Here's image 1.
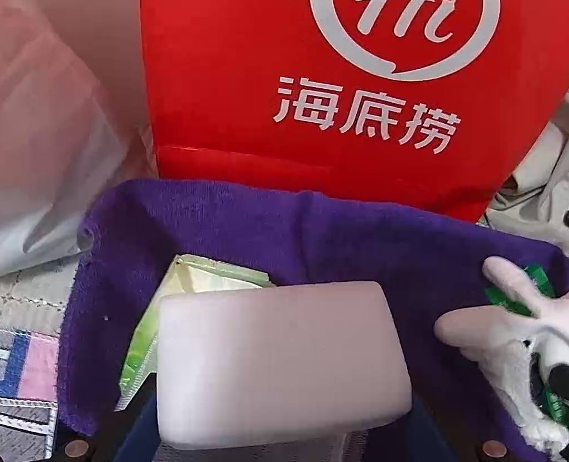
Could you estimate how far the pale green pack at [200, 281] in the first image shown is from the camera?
15.1 cm from the camera.
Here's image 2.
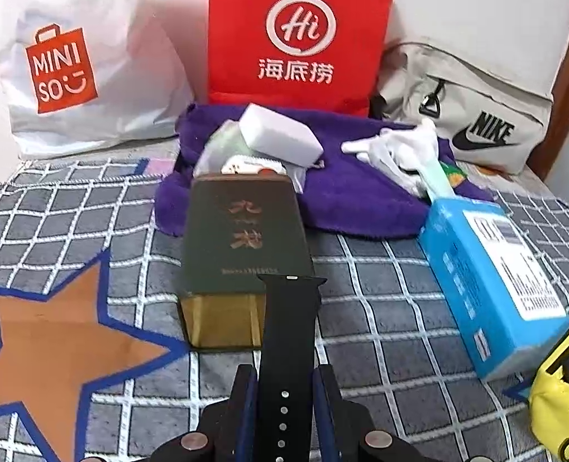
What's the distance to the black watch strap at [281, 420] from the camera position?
Somewhere near 10.7 cm.
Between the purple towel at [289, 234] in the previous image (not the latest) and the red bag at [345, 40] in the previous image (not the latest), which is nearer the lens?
Going with the red bag.
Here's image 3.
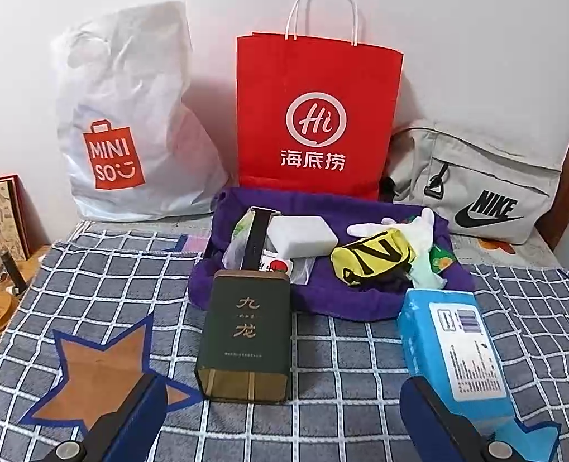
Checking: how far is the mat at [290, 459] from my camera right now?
Depth: 24.9 cm.
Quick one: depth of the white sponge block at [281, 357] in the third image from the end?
Approximately 9.8 cm.
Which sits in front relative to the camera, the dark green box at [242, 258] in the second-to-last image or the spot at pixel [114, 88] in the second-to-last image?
The dark green box at [242, 258] in the second-to-last image, it seems.
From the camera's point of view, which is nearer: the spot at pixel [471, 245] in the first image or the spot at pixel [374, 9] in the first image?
I'd say the spot at pixel [374, 9] in the first image.
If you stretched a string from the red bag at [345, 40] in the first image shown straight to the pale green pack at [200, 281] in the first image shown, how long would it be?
It comes to 12.7 cm.
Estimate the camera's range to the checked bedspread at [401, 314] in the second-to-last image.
I'd estimate 25.4 cm.
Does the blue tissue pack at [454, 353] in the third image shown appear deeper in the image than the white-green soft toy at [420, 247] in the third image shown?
no
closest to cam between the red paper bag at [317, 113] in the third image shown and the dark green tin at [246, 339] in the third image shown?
Closer: the dark green tin
